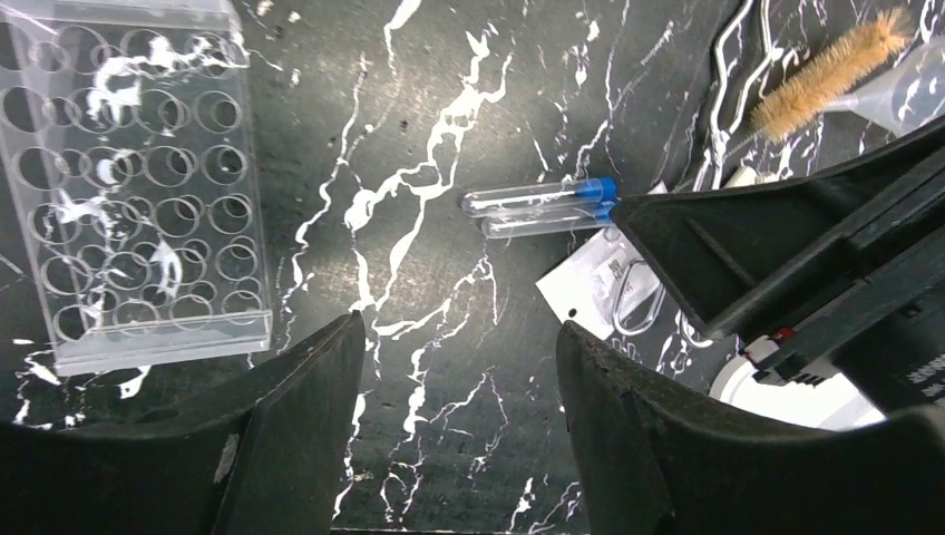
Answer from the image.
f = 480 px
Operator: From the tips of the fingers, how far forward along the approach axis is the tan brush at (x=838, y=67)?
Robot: 7.2 in
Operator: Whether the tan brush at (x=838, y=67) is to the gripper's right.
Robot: yep
